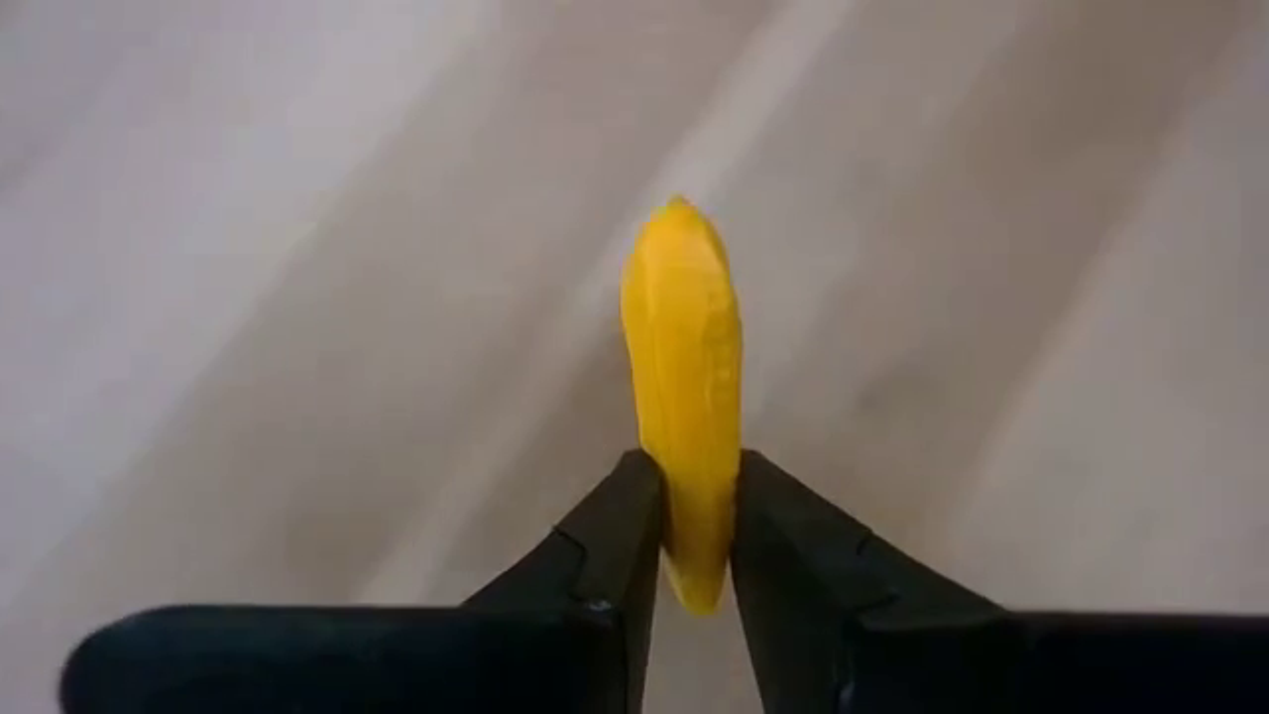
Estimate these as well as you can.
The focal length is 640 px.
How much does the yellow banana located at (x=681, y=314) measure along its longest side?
About 0.061 m.
